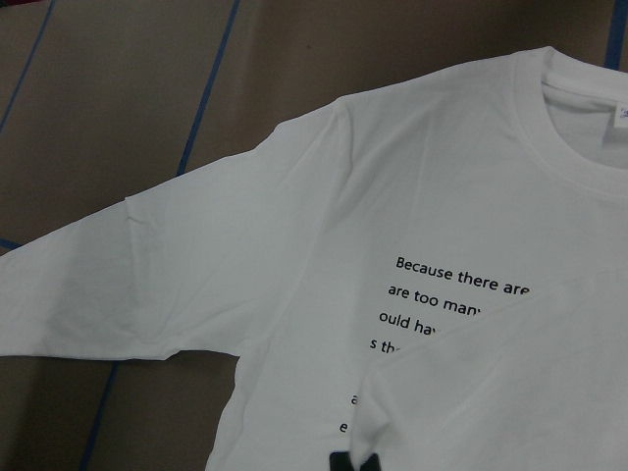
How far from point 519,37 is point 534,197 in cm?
14.4

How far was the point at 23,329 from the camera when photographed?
1.798 ft

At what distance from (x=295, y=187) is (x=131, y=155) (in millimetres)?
239

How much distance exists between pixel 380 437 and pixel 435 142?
0.253 meters

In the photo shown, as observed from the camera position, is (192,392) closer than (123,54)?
Yes

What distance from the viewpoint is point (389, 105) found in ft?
1.367

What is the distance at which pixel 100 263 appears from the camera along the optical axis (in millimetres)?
522

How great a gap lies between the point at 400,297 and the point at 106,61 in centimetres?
53.1

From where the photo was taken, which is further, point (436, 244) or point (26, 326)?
point (26, 326)

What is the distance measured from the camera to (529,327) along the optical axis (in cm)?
30.8

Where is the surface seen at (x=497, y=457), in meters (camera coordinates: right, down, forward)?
(0.115, 0.141, 0.286)

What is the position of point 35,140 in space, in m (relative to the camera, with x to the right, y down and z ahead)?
(-0.400, -0.134, 0.648)

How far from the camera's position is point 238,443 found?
388mm

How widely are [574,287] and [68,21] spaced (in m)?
0.775

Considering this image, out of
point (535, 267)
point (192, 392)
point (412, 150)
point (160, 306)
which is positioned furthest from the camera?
point (160, 306)

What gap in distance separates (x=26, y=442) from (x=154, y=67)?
0.464 meters

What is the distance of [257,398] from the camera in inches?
15.45

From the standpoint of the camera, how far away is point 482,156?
0.367 metres

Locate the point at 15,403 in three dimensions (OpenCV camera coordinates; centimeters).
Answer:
(-34.6, 19.6, 52.1)

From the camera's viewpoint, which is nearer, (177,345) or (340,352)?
(340,352)

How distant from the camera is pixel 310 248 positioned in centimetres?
41.1

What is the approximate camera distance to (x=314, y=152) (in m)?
0.437

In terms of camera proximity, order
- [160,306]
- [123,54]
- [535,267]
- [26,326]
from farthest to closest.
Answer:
[123,54]
[26,326]
[160,306]
[535,267]
